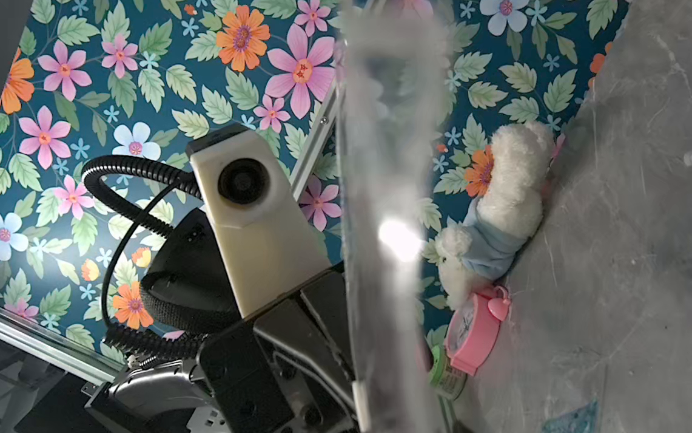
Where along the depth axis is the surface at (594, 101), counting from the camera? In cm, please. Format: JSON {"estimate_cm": 60.4}
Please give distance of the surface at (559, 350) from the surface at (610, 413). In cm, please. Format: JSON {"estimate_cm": 10.5}
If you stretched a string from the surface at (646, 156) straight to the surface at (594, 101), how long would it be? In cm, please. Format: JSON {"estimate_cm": 20.7}
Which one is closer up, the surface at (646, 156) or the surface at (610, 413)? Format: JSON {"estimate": "surface at (610, 413)"}
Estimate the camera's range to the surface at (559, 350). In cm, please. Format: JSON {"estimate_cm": 43.6}
